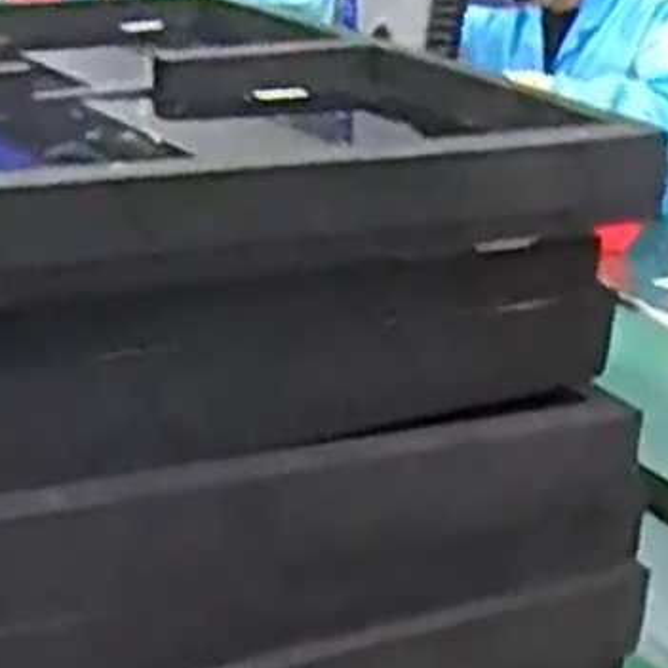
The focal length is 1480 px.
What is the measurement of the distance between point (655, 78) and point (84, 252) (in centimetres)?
167.5

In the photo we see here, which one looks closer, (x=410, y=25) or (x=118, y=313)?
(x=118, y=313)

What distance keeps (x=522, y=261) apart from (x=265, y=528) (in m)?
0.151

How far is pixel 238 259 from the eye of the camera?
48.8 centimetres

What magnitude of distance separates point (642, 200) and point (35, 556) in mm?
260

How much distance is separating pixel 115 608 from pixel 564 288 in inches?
8.67

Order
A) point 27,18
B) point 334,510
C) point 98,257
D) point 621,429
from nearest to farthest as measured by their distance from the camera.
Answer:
point 98,257, point 334,510, point 621,429, point 27,18

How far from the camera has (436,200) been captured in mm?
510

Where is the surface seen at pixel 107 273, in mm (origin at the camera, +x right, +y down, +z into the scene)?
(-71, -19, 460)

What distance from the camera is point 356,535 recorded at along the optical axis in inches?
20.78

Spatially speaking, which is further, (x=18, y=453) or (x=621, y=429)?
(x=621, y=429)

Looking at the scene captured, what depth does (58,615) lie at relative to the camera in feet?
1.562

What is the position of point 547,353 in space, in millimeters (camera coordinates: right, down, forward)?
(86, 8, 599)

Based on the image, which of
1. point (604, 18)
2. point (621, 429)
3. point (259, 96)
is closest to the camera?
point (621, 429)

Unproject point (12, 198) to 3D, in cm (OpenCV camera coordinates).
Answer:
(-9.6, -4.0, 43.7)

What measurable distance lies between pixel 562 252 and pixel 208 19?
0.380 m

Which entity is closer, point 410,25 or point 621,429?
point 621,429

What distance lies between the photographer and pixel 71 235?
451 millimetres

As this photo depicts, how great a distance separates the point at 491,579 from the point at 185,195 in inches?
8.28

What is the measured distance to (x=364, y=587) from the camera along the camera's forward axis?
0.544 m

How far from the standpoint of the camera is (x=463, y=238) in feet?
1.747

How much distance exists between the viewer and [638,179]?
21.72 inches

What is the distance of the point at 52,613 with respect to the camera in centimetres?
47.5
